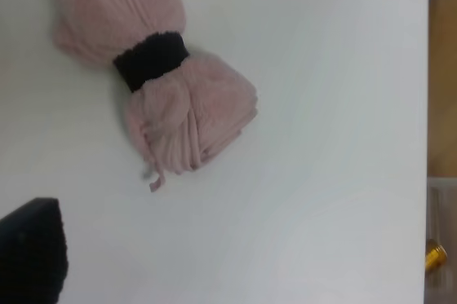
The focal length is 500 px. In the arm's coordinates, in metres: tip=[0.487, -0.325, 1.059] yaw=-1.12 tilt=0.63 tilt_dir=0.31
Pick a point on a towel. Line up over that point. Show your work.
Towel: pixel (155, 59)
Going straight down, the gripper lands at: (214, 226)
Offset right in the picture ~ -0.050 m
Offset up in the picture ~ 0.120 m
Picture right, in the arm's axes = (cos(yaw), sin(yaw)) = (cos(-1.12), sin(-1.12)) = (0.436, -0.900)
Picture up, in the arm's axes = (-sin(yaw), cos(yaw)) = (0.900, 0.436)
Move = offset right * picture right + offset up * picture up = -0.050 * (0.436, -0.900) + 0.120 * (0.900, 0.436) = (0.086, 0.097) m
New position = tip + move = (0.487, -0.325) + (0.086, 0.097) = (0.573, -0.228) m
Length of the move = sqrt(0.086**2 + 0.097**2) = 0.130 m
Already lined up (within 0.02 m)? 0.130 >= 0.02, so no
